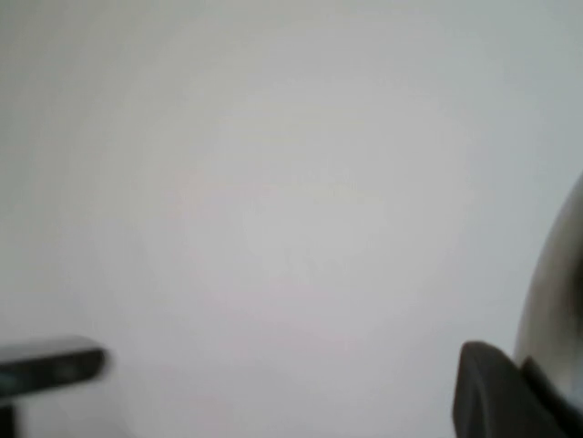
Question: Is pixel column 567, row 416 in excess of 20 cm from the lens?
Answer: No.

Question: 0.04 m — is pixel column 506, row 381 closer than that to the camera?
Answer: No.

